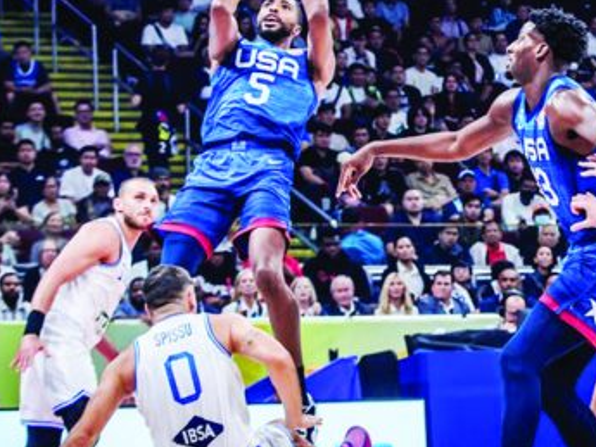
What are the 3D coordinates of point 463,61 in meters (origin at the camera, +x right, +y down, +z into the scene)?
(2.06, -2.02, 20.06)

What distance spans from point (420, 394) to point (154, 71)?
8.79m

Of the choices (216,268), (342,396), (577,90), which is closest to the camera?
(577,90)

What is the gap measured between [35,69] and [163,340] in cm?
1144

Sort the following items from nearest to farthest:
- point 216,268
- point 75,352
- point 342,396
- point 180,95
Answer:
point 75,352 < point 342,396 < point 216,268 < point 180,95

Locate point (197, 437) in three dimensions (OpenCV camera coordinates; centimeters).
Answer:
(-42, 90, 688)

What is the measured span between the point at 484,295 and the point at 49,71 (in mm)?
7910

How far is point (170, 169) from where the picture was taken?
18.5 metres

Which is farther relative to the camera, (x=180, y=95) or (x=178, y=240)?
(x=180, y=95)

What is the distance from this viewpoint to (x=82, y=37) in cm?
2089

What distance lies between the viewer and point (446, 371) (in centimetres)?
1004

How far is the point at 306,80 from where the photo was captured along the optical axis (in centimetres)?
818

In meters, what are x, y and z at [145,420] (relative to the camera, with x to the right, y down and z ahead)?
(-0.65, 0.84, 6.99)

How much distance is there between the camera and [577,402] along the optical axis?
7.21 m

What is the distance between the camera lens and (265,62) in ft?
26.6

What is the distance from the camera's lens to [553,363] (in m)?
7.19

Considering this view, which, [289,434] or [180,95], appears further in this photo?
[180,95]

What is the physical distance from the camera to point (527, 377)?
7057 mm

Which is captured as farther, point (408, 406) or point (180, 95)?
point (180, 95)

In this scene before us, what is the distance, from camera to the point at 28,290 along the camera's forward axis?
1331 cm

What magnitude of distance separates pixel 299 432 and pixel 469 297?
7.31m

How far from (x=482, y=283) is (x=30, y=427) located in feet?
21.0

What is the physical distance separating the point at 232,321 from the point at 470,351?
140 inches
